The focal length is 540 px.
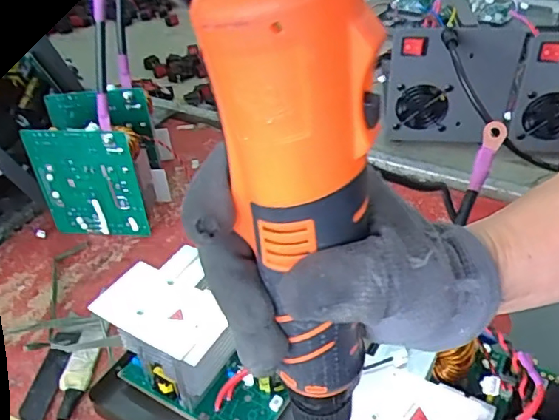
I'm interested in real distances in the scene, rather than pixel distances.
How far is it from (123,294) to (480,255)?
0.245 metres

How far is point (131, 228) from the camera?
26.35 inches

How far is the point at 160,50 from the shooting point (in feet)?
4.155

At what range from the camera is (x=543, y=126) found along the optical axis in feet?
2.338

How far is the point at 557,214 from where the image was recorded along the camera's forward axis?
246mm

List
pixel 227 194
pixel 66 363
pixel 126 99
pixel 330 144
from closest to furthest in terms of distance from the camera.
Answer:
pixel 330 144 → pixel 227 194 → pixel 66 363 → pixel 126 99

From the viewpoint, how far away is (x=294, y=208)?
16.2 cm

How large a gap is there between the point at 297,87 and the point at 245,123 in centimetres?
2.1

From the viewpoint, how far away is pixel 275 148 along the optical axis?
14.9cm

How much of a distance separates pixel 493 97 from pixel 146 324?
55.9 cm

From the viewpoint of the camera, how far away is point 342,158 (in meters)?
0.154

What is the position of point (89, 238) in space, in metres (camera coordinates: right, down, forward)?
(-0.237, 0.035, 0.676)

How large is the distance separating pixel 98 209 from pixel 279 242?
530 millimetres

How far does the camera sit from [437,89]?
71.6cm

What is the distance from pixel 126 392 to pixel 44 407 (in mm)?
149

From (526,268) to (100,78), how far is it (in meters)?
0.476

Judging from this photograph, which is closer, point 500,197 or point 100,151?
point 100,151

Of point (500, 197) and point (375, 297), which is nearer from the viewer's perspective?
point (375, 297)

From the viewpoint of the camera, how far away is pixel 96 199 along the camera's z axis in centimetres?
64.7

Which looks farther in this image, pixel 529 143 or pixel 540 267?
pixel 529 143

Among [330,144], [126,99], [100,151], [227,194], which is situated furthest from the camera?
[126,99]

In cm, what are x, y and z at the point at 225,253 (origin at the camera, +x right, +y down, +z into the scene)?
(-2.0, 1.6, 19.7)

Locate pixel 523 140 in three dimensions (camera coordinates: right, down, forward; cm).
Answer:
(32.6, -9.3, 72.6)
